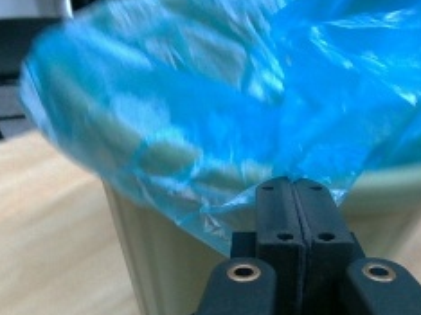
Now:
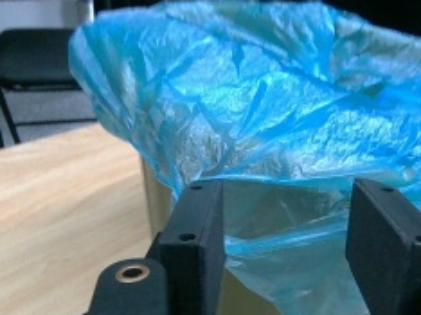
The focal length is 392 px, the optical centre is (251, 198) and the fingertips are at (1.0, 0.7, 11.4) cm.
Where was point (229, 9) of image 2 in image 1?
[178, 3]
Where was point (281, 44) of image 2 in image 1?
[238, 38]
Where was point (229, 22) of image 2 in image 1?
[180, 18]
